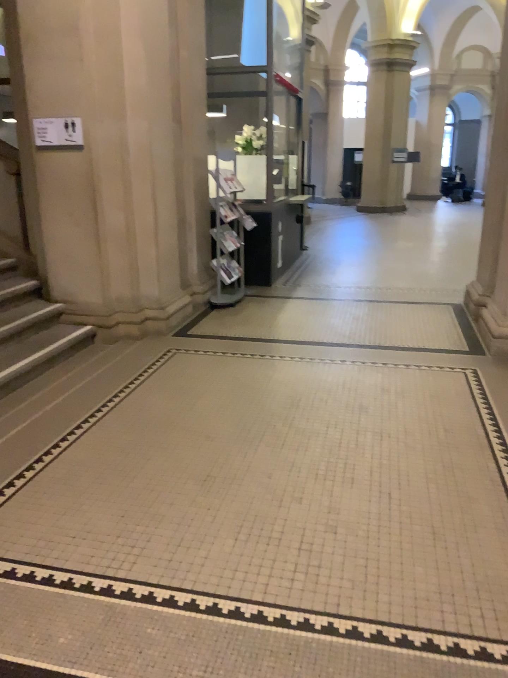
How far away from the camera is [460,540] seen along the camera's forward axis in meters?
2.29

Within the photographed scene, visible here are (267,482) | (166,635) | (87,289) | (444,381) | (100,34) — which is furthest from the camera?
(87,289)

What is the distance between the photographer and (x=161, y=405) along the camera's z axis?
3588mm

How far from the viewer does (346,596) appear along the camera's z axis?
1.99 m

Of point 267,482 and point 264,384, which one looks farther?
point 264,384

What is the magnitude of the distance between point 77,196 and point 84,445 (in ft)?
7.93

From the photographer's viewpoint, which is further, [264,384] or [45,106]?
[45,106]

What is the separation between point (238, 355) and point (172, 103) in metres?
2.28

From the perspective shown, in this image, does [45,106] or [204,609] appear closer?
[204,609]

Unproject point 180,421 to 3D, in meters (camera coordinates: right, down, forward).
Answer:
(-0.44, 0.54, 3.36)

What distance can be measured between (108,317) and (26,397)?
1.34 m

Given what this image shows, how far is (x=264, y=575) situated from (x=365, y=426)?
4.55 feet

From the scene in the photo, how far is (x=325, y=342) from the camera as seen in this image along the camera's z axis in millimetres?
4820

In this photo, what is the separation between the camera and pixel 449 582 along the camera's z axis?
2055 millimetres

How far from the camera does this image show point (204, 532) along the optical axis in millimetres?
2340

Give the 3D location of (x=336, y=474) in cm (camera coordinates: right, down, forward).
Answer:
(41, 71, 279)

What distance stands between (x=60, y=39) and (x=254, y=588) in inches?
165

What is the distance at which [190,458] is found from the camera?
9.63ft

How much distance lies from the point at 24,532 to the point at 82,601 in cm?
53

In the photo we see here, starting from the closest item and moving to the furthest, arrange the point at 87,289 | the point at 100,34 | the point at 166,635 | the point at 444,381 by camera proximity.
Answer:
1. the point at 166,635
2. the point at 444,381
3. the point at 100,34
4. the point at 87,289

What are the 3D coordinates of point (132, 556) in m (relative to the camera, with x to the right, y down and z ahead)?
(-0.47, 0.88, 2.20)

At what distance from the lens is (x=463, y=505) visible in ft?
8.24

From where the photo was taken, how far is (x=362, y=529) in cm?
236
